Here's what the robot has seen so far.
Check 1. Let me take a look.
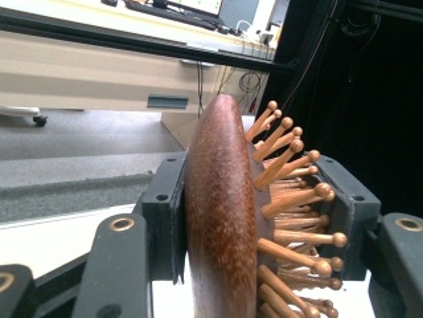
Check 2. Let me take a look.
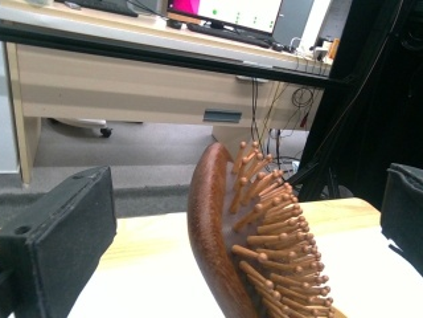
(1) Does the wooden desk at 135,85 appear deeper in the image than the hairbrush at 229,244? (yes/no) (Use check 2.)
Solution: Yes.
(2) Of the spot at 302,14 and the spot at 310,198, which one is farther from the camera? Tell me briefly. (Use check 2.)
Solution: It's the spot at 302,14.
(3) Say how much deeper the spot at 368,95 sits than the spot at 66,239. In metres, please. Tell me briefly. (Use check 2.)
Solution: The gap is 1.17 metres.
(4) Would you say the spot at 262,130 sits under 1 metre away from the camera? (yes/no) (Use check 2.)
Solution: No.
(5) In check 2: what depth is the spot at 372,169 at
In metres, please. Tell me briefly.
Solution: The spot at 372,169 sits about 1.40 metres away.
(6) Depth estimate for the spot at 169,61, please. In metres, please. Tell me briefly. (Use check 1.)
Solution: Approximately 1.31 metres.
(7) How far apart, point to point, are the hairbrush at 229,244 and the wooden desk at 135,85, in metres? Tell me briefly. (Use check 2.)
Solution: Close to 1.26 metres.
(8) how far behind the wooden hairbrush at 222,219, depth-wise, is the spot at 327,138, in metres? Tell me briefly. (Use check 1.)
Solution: Roughly 1.34 metres farther from the camera.
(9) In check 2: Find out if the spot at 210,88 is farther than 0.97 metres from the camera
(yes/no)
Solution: Yes.
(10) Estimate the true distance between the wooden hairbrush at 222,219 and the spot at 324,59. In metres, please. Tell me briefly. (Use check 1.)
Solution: roughly 1.35 metres
